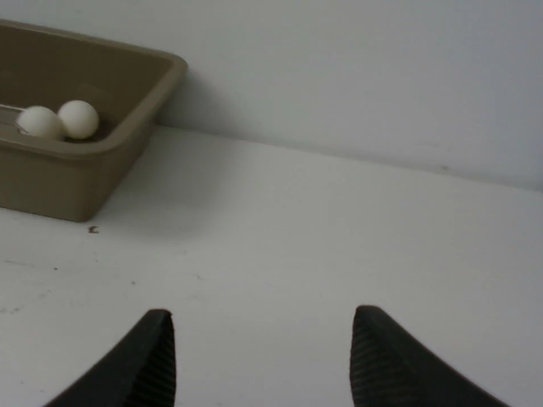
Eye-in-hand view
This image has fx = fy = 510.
the point at x=465, y=174 range from camera: 62 cm
the point at x=375, y=156 range from camera: 61 cm
the point at x=21, y=241 range from camera: 40 cm
the point at x=82, y=255 range from camera: 40 cm
the point at x=413, y=22 range from camera: 52 cm
the point at x=434, y=51 range from camera: 54 cm
the point at x=133, y=317 depth value: 36 cm
estimated 3D distance, the point at x=413, y=22 to the point at x=434, y=51: 4 cm
